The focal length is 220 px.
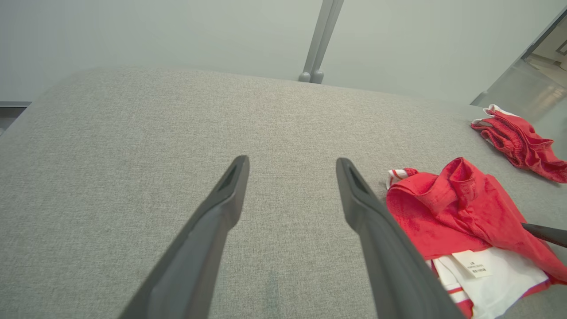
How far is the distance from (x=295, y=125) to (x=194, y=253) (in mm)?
279

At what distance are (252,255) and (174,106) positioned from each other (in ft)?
0.773

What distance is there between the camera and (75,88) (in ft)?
1.028

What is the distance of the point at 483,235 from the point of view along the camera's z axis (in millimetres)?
234

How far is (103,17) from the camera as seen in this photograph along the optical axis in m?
0.500

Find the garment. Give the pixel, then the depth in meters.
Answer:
(456,213), 0.246 meters

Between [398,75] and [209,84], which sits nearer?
[209,84]

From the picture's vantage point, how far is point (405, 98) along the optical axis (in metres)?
0.499

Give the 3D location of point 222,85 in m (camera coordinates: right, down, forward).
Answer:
(-0.102, -0.118, 0.375)

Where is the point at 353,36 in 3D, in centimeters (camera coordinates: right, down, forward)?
(23.1, -36.9, 67.3)

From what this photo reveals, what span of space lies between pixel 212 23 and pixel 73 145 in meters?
0.466

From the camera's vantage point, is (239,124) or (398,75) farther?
(398,75)

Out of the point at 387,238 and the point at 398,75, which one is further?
the point at 398,75

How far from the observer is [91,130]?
0.860ft

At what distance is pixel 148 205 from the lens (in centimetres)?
21.4

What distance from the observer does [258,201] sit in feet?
0.778

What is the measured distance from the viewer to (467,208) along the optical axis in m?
0.245

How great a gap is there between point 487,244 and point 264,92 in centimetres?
37.4
